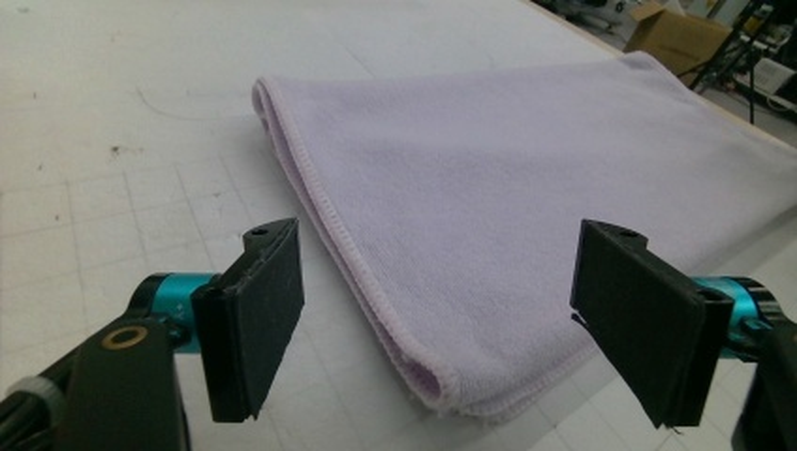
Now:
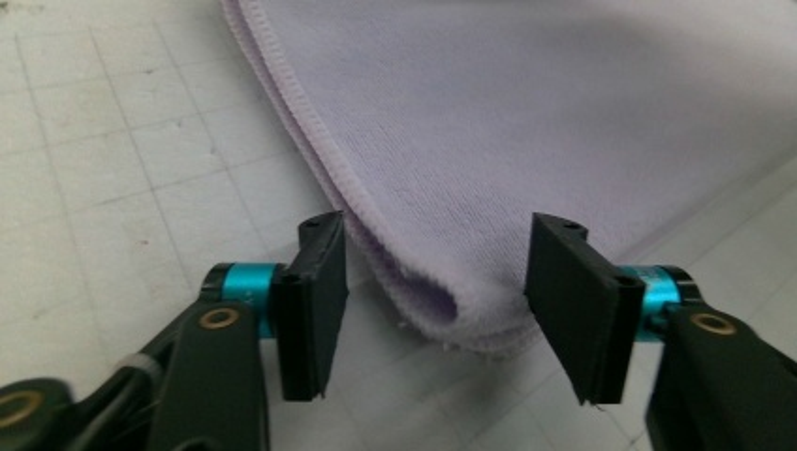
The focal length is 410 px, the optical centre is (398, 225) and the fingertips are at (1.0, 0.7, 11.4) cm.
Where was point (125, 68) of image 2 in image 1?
[199, 192]
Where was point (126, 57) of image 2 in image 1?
[200, 184]
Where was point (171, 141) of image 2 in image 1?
[233, 248]
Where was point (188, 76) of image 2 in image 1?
[245, 197]
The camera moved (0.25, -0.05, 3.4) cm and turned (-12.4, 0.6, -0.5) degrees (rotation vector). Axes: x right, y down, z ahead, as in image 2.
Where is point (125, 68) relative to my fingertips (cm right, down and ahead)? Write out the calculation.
Match in image 1: (199, 192)
Lens distortion: small
Without the rotation = (199, 192) rotated by (12.4, -0.6, 0.5) degrees = (186, 97)
Disparity in x = 186 − 125 = 61 px
Pixels from centre = 186 − 398 = -212 px
Depth = (focal length × move right − pixels from centre × move ahead) / disparity = (410 × 0.25 − (-212) × 3.4) / 61 = (102.5 − (-720.8)) / 61 = 823.3 / 61 = 13.5 cm
Right of the camera = (x − centre x) × depth / focal length = (125 − 398) × 13.5 / 410 = -9.0 cm
Down from the camera = (y − centre y) × depth / focal length = (68 − 225) × 13.5 / 410 = -5.2 cm
From the fingertips = (right, down, depth) − fingertips = (-9.0, -5.2, 13.5) − (1.0, 0.7, 11.4) = (-10.0, -5.9, 2.1) cm
Between the fingers? no
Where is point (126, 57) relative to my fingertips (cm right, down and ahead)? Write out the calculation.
Match in image 1: (200, 184)
Lens distortion: small
Without the rotation = (200, 184) rotated by (12.4, -0.6, 0.5) degrees = (186, 89)
Disparity in x = 186 − 126 = 60 px
Pixels from centre = 186 − 398 = -212 px
Depth = (focal length × move right − pixels from centre × move ahead) / disparity = (410 × 0.25 − (-212) × 3.4) / 60 = (102.5 − (-720.8)) / 60 = 823.3 / 60 = 13.7 cm
Right of the camera = (x − centre x) × depth / focal length = (126 − 398) × 13.7 / 410 = -9.1 cm
Down from the camera = (y − centre y) × depth / focal length = (57 − 225) × 13.7 / 410 = -5.6 cm
From the fingertips = (right, down, depth) − fingertips = (-9.1, -5.6, 13.7) − (1.0, 0.7, 11.4) = (-10.1, -6.3, 2.3) cm
Between the fingers? no
